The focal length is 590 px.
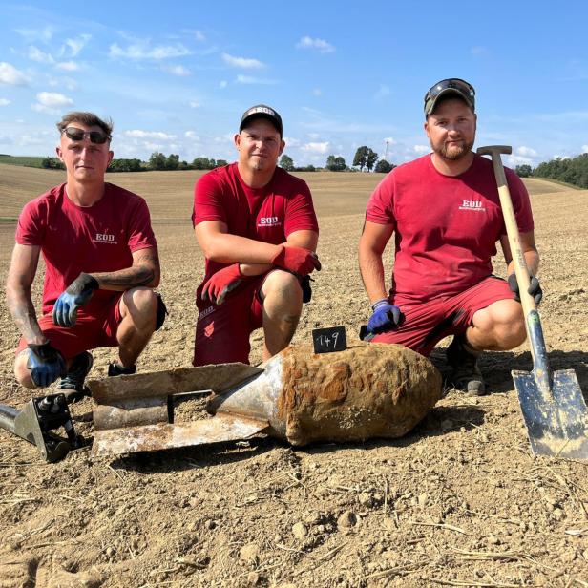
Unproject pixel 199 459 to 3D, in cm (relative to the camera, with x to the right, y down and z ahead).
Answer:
(-48, 84, 298)

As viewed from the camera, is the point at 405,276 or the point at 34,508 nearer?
the point at 34,508

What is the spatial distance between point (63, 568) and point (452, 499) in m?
1.54

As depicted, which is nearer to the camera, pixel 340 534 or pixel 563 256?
pixel 340 534

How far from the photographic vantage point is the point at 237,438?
2930 millimetres

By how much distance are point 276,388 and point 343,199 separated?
36.4 metres

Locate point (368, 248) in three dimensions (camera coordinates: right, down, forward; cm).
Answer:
(49, -30, 387)

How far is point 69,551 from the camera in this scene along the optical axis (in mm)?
2246

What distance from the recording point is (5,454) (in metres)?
3.13

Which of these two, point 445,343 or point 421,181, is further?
point 445,343

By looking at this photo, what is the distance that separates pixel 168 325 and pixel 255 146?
2.57m

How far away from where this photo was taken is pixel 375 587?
6.49 ft

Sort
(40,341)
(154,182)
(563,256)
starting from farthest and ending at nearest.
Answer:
(154,182)
(563,256)
(40,341)

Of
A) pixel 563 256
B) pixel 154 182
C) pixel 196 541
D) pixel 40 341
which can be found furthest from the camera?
pixel 154 182

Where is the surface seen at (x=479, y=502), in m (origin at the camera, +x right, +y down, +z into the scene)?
(0.76, 0.86, 2.42)

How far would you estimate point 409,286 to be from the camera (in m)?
3.83

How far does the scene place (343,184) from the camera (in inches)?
1876

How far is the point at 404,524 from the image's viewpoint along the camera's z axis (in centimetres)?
230

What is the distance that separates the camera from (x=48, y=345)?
3.44 metres

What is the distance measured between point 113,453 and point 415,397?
4.98 ft

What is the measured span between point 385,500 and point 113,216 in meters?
2.52

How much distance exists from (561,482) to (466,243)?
1.65 m

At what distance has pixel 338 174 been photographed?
5491cm
